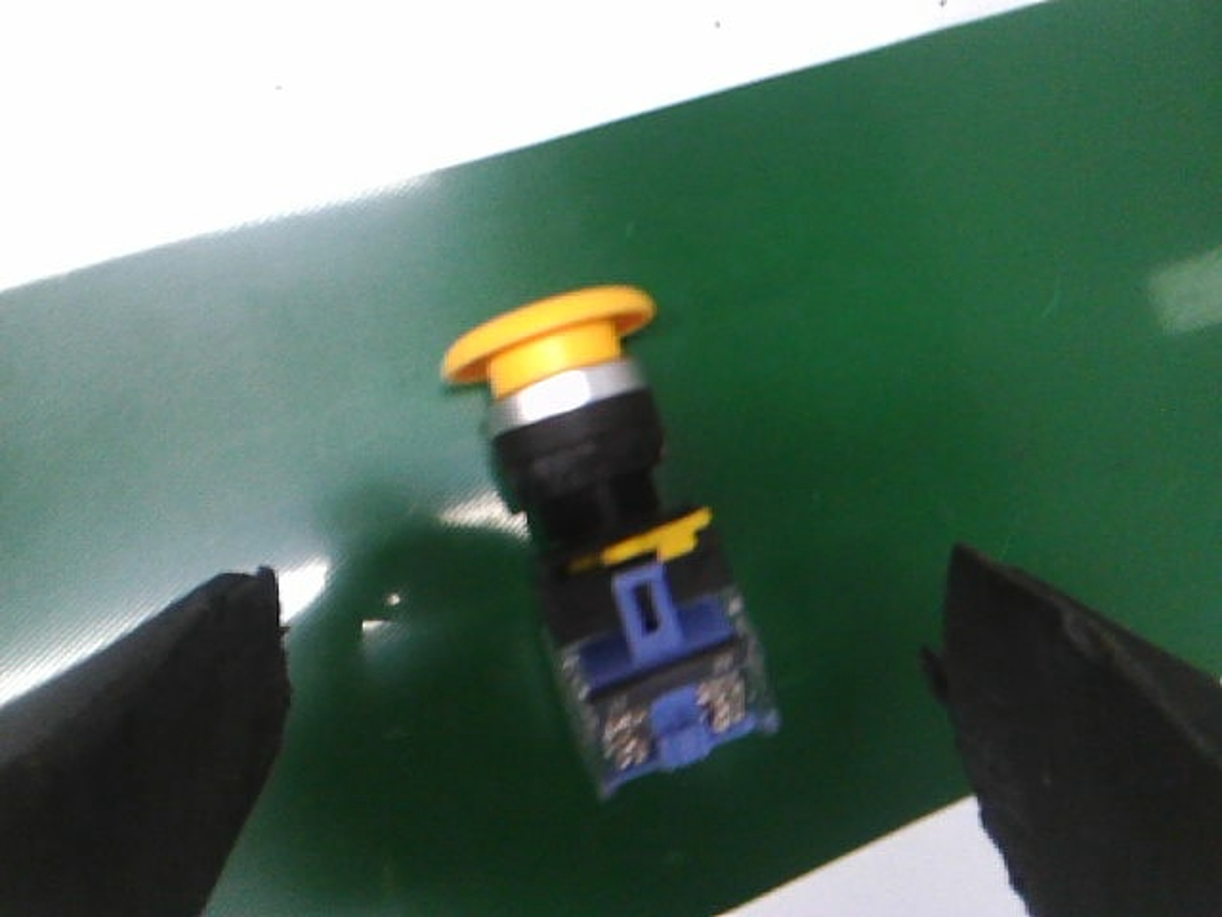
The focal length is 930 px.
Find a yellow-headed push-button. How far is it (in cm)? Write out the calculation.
Pixel: (562, 333)
Opposite edges: (443, 375), (653, 303)
Apparent span = √((653 − 443)² + (375 − 303)²) = 222 px
Physical span ≈ 4.0 cm
Distance from the camera = focal length × physical span ÷ apparent span = 930 × 4.0 ÷ 222 = 16.8 cm
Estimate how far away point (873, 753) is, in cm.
18.6
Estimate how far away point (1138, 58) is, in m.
0.21
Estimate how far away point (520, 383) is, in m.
0.16
